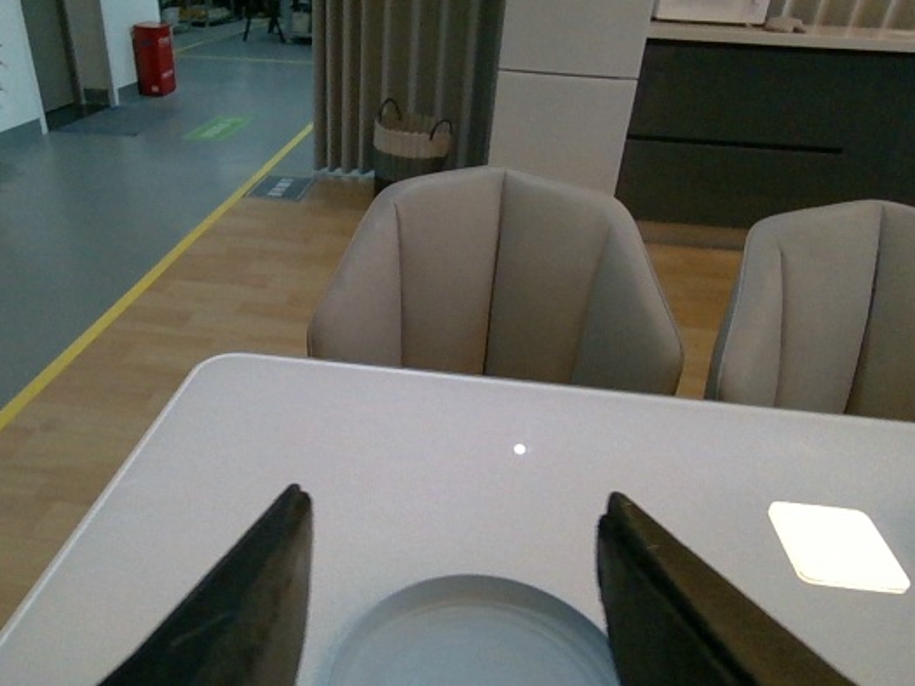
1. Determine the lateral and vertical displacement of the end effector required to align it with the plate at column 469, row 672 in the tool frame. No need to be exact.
4 cm to the right, then 34 cm down.
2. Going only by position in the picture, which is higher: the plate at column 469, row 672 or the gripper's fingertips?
The gripper's fingertips.
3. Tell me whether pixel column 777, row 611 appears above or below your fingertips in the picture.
Below.
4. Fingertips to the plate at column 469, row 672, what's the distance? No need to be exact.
Approximately 40 cm.
